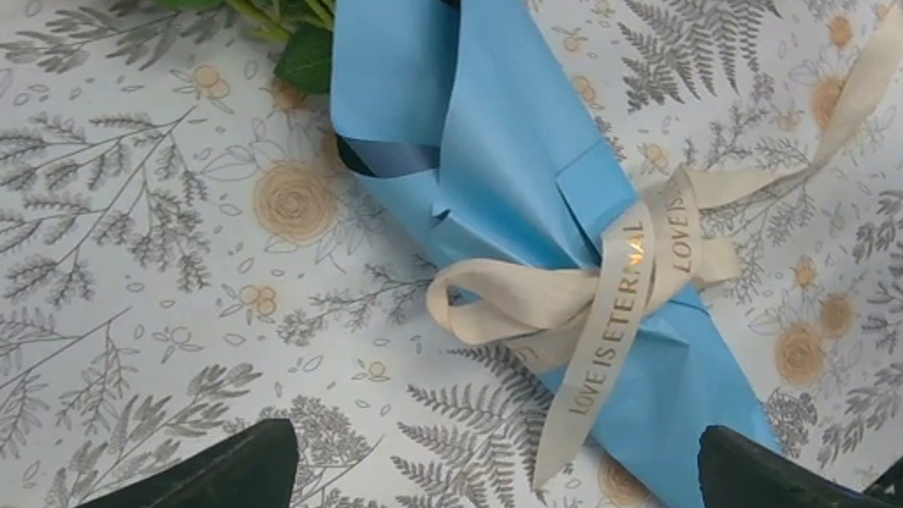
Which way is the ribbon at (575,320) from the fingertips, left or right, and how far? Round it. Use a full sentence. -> To be in line with the ribbon at (575,320), the fingertips should slide 3 centimetres right.
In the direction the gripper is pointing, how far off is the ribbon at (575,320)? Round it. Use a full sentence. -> The remaining forward travel before the fingers are even with the ribbon at (575,320) is 13 centimetres.
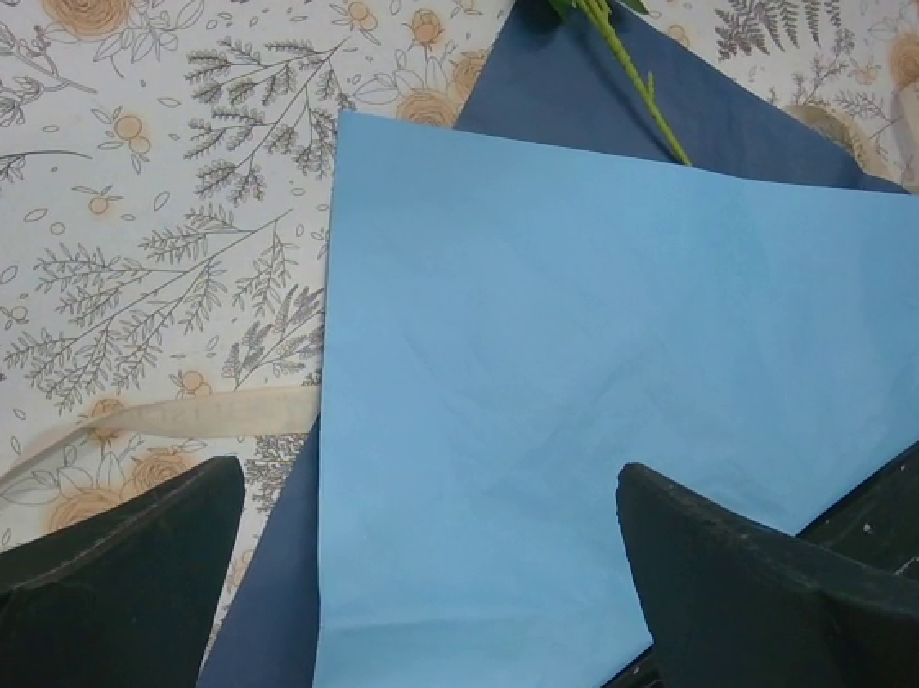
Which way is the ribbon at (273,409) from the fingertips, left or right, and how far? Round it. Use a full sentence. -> To be in line with the ribbon at (273,409), the fingertips should slide 8 centimetres left.
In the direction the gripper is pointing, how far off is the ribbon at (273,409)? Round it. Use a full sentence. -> The remaining forward travel before the fingers are even with the ribbon at (273,409) is 13 centimetres.
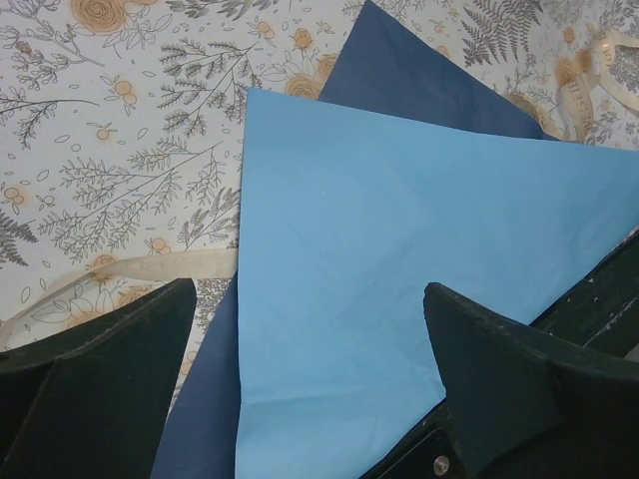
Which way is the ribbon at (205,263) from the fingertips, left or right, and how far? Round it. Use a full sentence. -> To be in line with the ribbon at (205,263), the fingertips should slide 9 centimetres left.
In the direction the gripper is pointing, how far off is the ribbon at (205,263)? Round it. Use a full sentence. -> The remaining forward travel before the fingers are even with the ribbon at (205,263) is 12 centimetres.
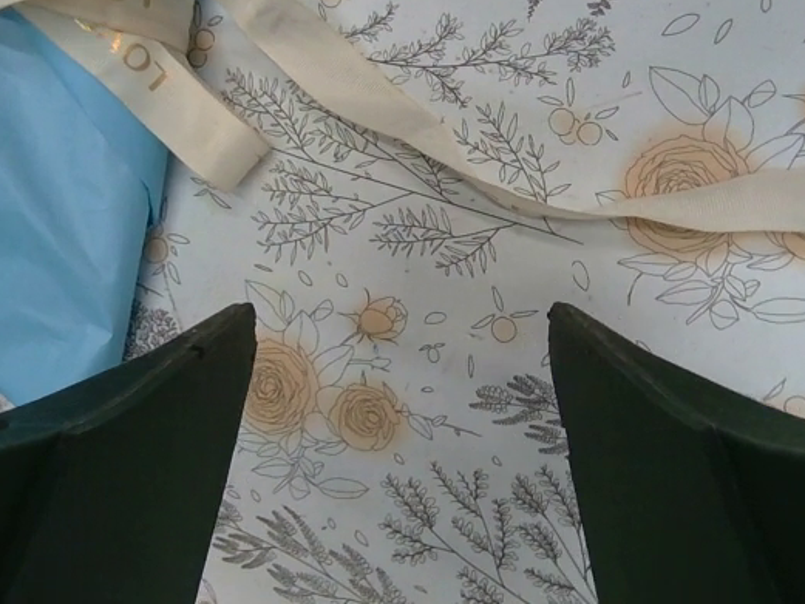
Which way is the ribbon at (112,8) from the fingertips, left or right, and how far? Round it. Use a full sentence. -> To be in line with the ribbon at (112,8), the fingertips should slide 10 centimetres left.
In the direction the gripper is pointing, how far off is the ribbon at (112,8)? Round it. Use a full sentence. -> The remaining forward travel before the fingers are even with the ribbon at (112,8) is 11 centimetres.
